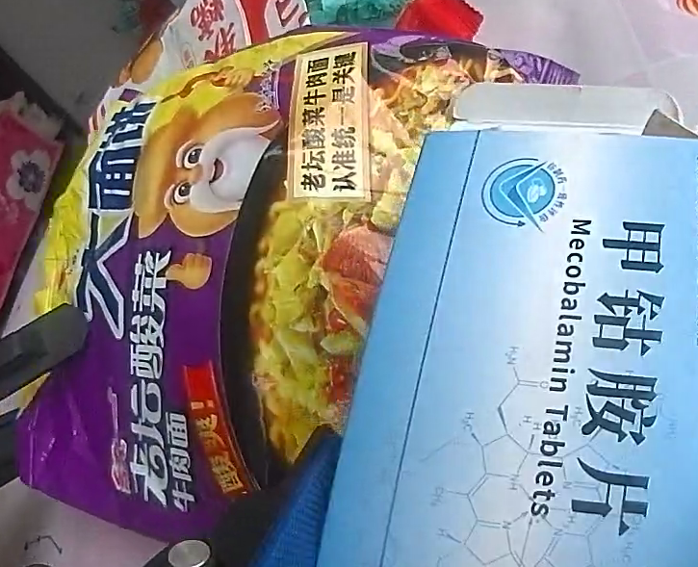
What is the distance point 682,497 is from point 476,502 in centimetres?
3.2

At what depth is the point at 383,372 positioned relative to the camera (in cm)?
10.5

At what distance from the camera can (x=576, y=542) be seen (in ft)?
0.253

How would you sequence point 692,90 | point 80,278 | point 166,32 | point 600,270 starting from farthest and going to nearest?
point 166,32
point 80,278
point 692,90
point 600,270

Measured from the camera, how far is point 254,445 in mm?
160

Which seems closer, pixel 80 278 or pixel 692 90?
pixel 692 90

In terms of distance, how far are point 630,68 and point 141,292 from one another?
17.2 cm

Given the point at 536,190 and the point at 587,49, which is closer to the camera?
the point at 536,190

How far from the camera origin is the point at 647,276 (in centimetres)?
9.3

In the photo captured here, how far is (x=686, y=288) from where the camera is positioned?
9.0 centimetres

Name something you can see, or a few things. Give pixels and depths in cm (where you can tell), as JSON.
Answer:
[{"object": "blue tablet box", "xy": [534, 423], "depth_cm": 9.0}, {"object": "purple bag", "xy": [169, 279]}]

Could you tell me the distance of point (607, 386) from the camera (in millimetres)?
88

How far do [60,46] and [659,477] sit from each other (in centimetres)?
230.6

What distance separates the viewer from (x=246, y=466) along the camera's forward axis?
0.529ft

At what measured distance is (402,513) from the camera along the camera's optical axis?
0.297ft

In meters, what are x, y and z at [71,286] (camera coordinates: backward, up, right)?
(-0.222, -0.001, -0.115)

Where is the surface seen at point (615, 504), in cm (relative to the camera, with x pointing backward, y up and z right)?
(-7.8, -3.4, 3.8)
